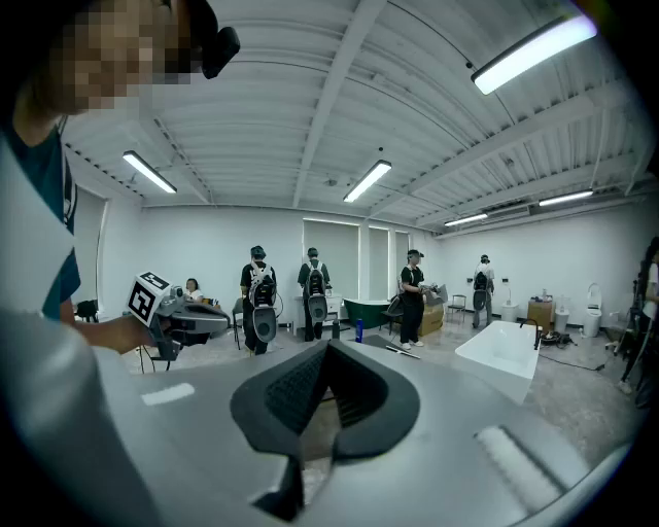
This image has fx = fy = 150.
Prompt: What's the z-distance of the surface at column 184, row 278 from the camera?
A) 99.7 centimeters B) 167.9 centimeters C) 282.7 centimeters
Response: C

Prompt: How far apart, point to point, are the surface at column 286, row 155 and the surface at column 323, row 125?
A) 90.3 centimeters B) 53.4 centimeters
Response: A

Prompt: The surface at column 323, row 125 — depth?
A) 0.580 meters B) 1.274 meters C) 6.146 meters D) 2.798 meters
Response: B

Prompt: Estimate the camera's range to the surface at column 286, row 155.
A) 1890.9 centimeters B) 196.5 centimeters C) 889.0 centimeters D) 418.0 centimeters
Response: B

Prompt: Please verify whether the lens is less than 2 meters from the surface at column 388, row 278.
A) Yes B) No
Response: B

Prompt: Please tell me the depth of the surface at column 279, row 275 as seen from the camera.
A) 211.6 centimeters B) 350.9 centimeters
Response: B

